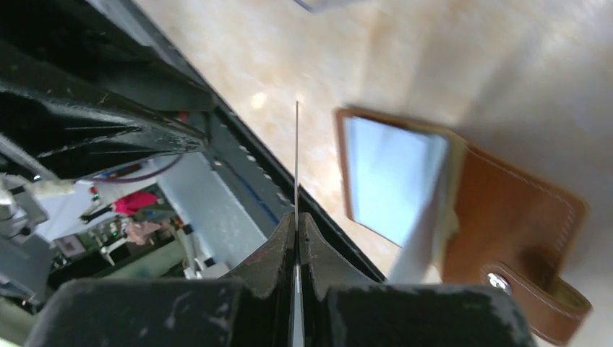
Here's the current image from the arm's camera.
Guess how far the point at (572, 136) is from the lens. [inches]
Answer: 5.2
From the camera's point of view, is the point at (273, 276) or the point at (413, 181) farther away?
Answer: point at (413, 181)
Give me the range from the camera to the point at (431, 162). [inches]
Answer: 7.2
